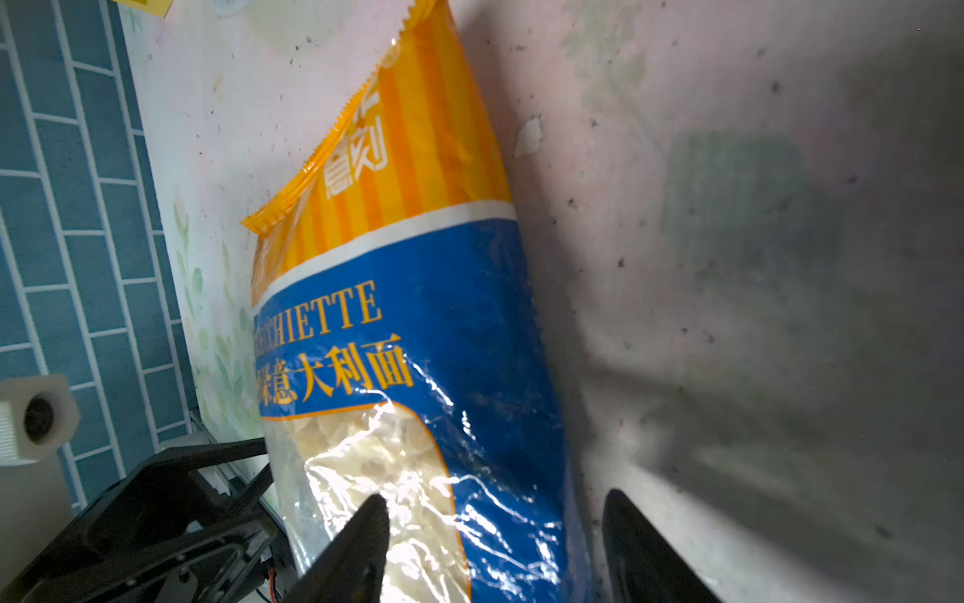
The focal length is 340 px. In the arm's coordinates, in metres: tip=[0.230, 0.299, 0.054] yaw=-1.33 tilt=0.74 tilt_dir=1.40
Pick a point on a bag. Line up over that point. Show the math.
Bag: pixel (409, 407)
Where the gripper would land: (485, 507)
Gap right in the picture ≈ -0.023 m
Gap up in the picture ≈ 0.024 m
Picture right, in the arm's axes = (cos(yaw), sin(yaw)) = (cos(-1.33), sin(-1.33)) = (0.238, -0.971)
Picture up, in the arm's axes = (-sin(yaw), cos(yaw)) = (0.971, 0.238)
Move = gap right · picture right + gap up · picture up = -0.023 · (0.238, -0.971) + 0.024 · (0.971, 0.238) = (0.018, 0.028) m
Goal = tip + move = (0.230, 0.299) + (0.018, 0.028) = (0.248, 0.327) m
Distance to move = √(0.018² + 0.028²) = 0.033 m
Already lined up (within 0.02 m)? 0.033 ≥ 0.02, so no
